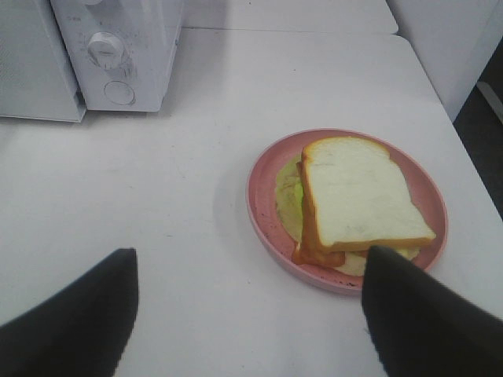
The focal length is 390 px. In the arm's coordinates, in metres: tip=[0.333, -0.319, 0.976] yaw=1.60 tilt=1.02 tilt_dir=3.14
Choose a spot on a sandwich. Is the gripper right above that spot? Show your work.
Sandwich: at (357, 205)
Going straight down, the gripper lands: below the image
Offset right in the image: about 0.119 m
Offset up in the image: about 0.156 m
Image right, in the arm's axes = (cos(yaw), sin(yaw)) = (cos(1.60), sin(1.60)) = (-0.029, 1.000)
Image up, in the arm's axes = (-sin(yaw), cos(yaw)) = (-1.000, -0.029)
Move = offset right * image right + offset up * image up = 0.119 * (-0.029, 1.000) + 0.156 * (-1.000, -0.029) = (-0.159, 0.114) m
Target = tip + move = (0.333, -0.319) + (-0.159, 0.114) = (0.174, -0.205) m
Length of the move = sqrt((-0.159)^2 + 0.114^2) = 0.196 m
Lined up (within 0.02 m)? 0.196 >= 0.02, so no
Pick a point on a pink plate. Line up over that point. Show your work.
Pink plate: at (264, 206)
Going straight down, the gripper lands: below the image
Offset right in the image: about 0.033 m
Offset up in the image: about 0.180 m
Image right, in the arm's axes = (cos(yaw), sin(yaw)) = (cos(1.60), sin(1.60)) = (-0.029, 1.000)
Image up, in the arm's axes = (-sin(yaw), cos(yaw)) = (-1.000, -0.029)
Move = offset right * image right + offset up * image up = 0.033 * (-0.029, 1.000) + 0.180 * (-1.000, -0.029) = (-0.181, 0.028) m
Target = tip + move = (0.333, -0.319) + (-0.181, 0.028) = (0.152, -0.291) m
Length of the move = sqrt((-0.181)^2 + 0.028^2) = 0.183 m
Lined up to begin with (within 0.02 m)? 0.183 >= 0.02, so no
